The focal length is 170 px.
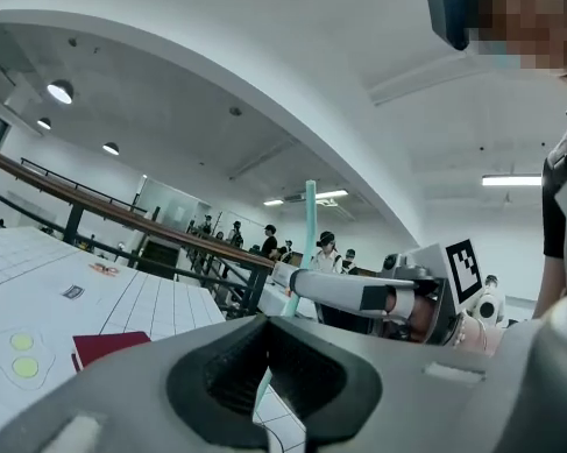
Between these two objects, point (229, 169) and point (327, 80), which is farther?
point (229, 169)

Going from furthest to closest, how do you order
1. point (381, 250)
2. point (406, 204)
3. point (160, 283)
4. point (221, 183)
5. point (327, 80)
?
point (221, 183) > point (381, 250) > point (406, 204) > point (327, 80) > point (160, 283)

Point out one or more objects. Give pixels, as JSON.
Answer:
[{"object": "book", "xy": [104, 346]}, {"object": "straw", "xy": [309, 228]}]

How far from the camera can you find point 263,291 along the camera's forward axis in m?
1.469

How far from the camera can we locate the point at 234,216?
5533 millimetres

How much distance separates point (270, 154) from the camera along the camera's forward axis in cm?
419.8

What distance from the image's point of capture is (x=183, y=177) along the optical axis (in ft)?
15.902

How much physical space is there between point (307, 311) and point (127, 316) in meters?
1.249

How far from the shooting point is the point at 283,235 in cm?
570.9

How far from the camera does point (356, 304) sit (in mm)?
131

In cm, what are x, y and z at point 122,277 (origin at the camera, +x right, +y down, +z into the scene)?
(-63.9, 20.6, 52.4)

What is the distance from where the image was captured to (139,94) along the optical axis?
2.755m

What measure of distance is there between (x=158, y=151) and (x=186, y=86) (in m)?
2.634

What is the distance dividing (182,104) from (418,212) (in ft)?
17.762

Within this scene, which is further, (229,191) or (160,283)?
(229,191)

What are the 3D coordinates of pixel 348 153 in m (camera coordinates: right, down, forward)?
(0.678, -0.752, 1.718)

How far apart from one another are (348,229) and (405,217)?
8.050ft

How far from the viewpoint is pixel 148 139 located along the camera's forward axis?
4110mm
